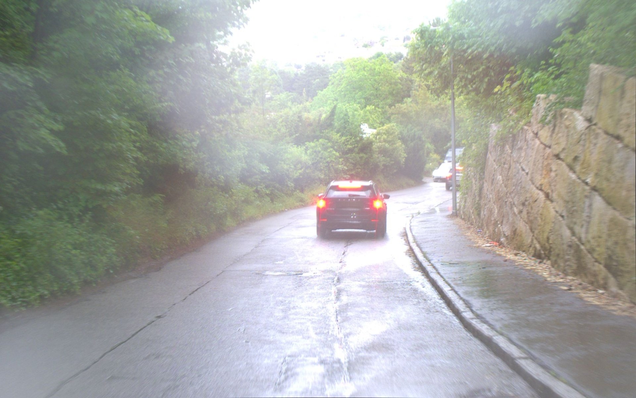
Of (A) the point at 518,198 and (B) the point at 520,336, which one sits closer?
(B) the point at 520,336

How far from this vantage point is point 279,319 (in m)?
12.5

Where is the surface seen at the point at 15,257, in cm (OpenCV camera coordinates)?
(-344, 71, 1301)

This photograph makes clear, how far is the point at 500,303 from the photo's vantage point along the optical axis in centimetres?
1283

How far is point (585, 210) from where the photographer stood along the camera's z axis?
1444cm

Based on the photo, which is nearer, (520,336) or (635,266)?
(520,336)

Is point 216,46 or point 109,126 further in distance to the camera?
point 216,46

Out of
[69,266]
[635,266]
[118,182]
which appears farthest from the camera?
[118,182]

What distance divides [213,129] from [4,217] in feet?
38.1

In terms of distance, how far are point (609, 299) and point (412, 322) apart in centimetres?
215

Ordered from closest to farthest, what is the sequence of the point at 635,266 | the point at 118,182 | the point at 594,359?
the point at 594,359
the point at 635,266
the point at 118,182

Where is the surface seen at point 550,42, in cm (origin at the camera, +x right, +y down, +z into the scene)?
(493, -317, 2386)

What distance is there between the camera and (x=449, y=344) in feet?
35.6

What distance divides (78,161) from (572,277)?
298 inches

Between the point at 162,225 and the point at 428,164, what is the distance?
186 ft

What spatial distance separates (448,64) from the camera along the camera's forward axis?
3696 cm

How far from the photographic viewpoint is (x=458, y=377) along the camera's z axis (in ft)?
29.7

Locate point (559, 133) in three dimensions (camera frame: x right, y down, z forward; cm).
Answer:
(376, -93, 1751)

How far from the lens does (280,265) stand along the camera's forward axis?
20017 mm

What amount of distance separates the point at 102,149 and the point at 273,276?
3.35 m

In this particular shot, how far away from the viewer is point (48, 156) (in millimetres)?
16769

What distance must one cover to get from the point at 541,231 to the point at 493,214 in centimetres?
890

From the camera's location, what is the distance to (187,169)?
1037 inches
